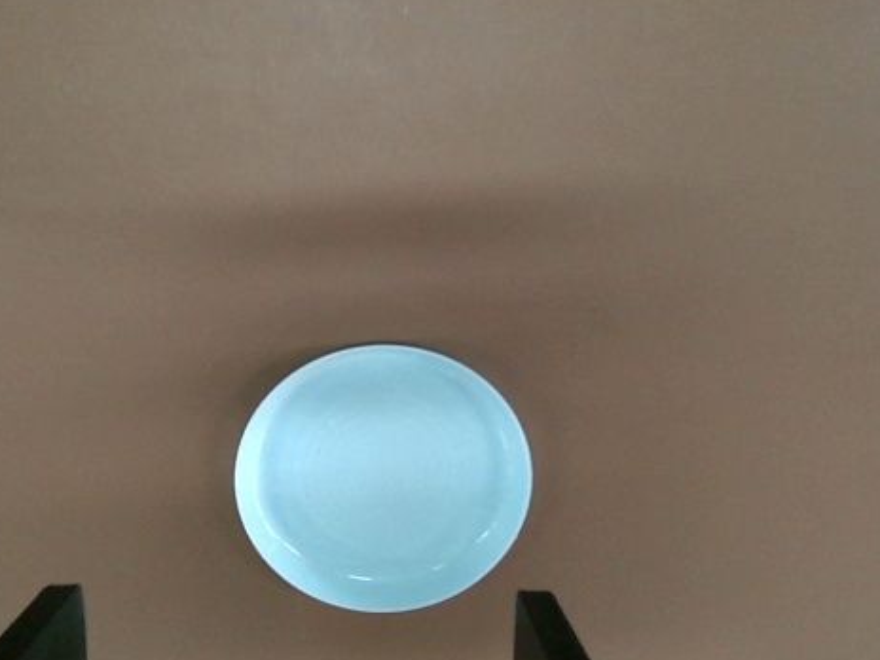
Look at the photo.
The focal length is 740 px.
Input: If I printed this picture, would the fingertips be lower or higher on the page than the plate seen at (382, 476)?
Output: lower
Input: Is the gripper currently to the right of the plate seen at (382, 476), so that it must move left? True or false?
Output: false
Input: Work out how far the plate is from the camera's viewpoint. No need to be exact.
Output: 19 inches
